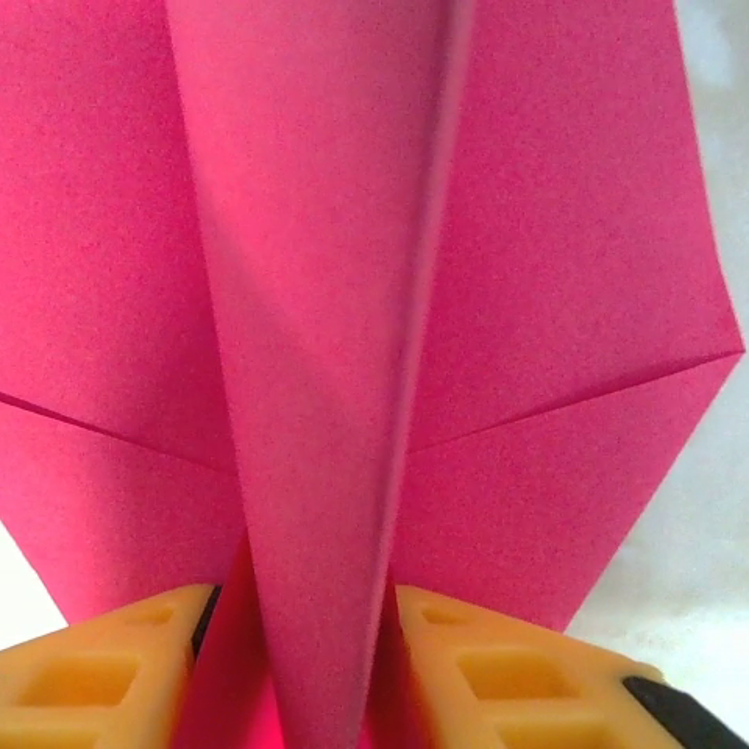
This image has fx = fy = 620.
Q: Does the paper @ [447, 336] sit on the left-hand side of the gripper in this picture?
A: No.
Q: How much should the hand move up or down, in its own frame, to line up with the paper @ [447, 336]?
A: 0.043 m up.
